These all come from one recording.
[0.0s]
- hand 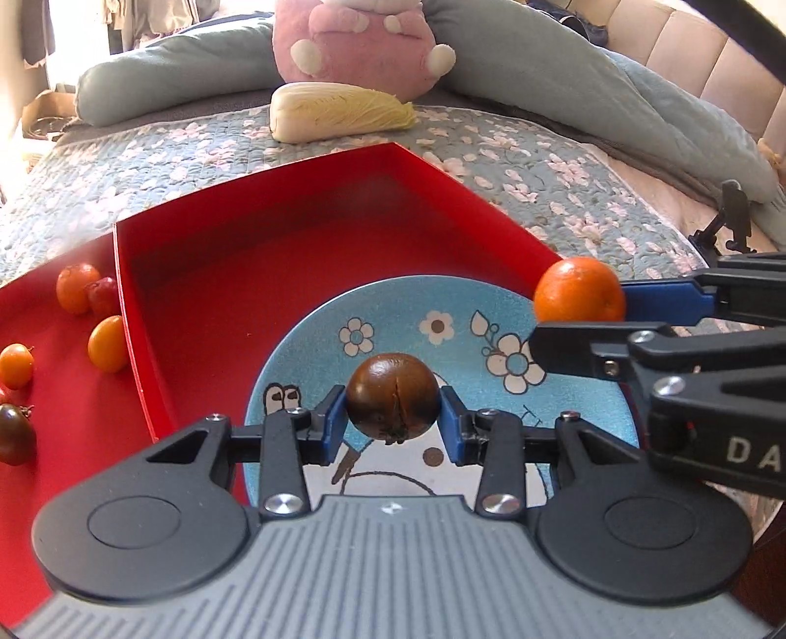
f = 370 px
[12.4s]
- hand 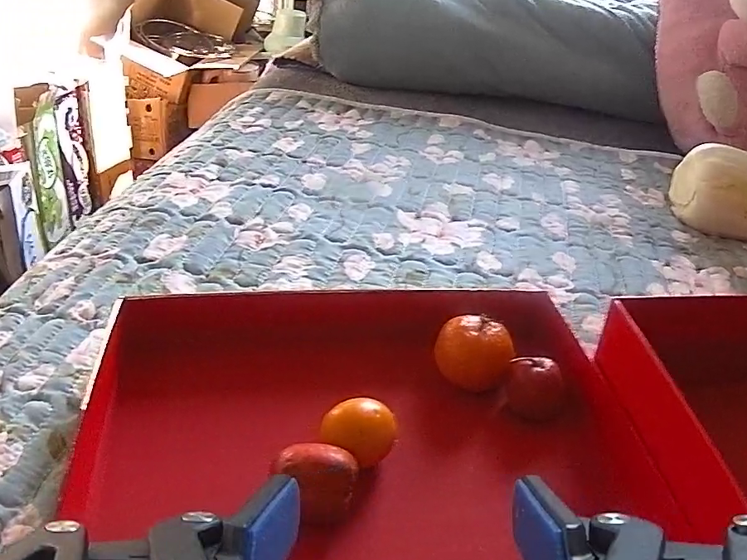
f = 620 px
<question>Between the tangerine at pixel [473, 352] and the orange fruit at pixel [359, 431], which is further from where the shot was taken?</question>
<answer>The tangerine</answer>
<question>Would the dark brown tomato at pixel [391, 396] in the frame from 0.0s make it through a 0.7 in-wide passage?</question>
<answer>No</answer>
